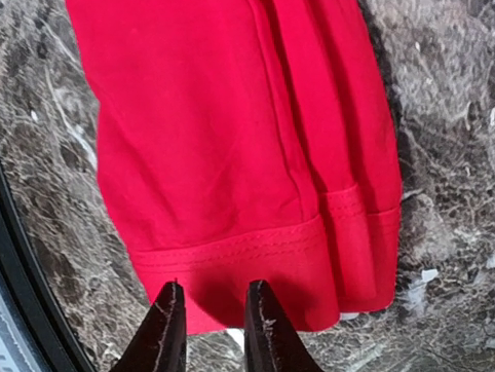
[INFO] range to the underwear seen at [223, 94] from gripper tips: 6 cm.
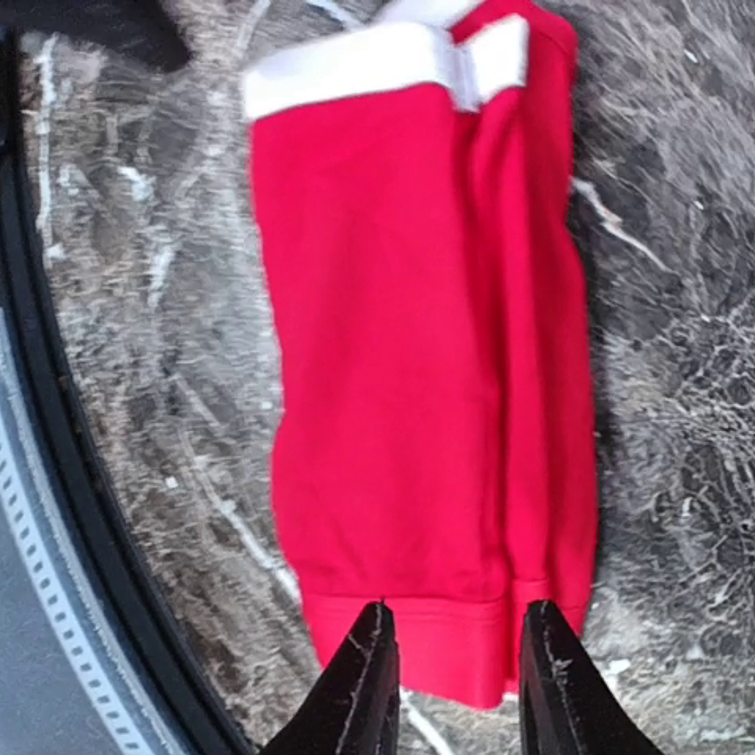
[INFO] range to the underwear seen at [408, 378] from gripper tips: 7 cm.
